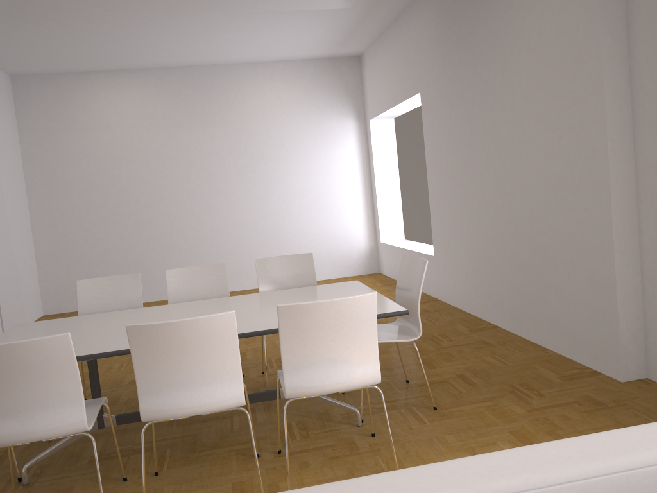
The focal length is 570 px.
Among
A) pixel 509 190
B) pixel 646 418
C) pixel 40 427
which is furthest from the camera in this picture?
pixel 509 190

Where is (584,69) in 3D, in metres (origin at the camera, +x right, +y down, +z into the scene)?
(1.67, -1.07, 3.70)

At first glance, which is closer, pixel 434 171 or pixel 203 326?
pixel 203 326

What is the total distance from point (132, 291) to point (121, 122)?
4854mm

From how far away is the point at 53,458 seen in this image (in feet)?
11.1

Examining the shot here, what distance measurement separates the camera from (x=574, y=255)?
159 inches

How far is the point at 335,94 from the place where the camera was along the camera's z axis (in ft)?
29.7

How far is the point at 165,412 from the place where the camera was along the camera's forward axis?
2567 mm

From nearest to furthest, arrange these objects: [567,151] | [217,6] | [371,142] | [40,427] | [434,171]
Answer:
[40,427]
[567,151]
[217,6]
[434,171]
[371,142]

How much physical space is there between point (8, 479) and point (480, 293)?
419 centimetres

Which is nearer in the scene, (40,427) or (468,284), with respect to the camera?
(40,427)

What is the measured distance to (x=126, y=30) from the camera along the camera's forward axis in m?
6.62

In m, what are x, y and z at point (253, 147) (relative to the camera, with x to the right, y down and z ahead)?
(-1.16, -1.35, 8.85)

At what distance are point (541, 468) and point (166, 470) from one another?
8.29 ft

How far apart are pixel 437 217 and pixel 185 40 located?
3.90 meters

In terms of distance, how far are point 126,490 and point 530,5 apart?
4.15 meters

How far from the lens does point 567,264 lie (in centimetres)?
414

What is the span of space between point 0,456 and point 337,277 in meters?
6.15

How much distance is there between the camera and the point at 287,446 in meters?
2.71

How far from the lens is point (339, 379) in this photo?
2700mm

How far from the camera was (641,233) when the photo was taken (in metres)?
3.62

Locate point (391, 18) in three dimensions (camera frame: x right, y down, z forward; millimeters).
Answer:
(801, -2733, 7212)

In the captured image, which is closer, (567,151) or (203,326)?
(203,326)
